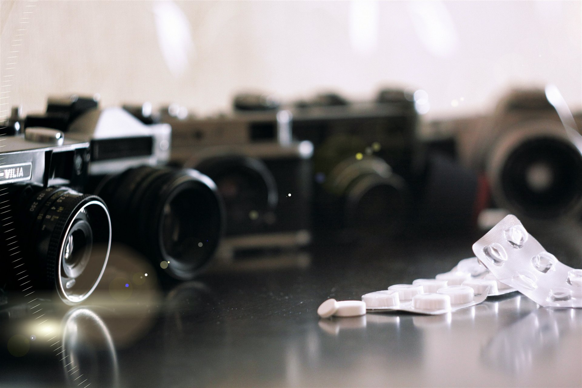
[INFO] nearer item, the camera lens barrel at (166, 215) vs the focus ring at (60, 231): focus ring
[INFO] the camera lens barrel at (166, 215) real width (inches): 2.5
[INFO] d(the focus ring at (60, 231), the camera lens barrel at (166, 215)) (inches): 3.1
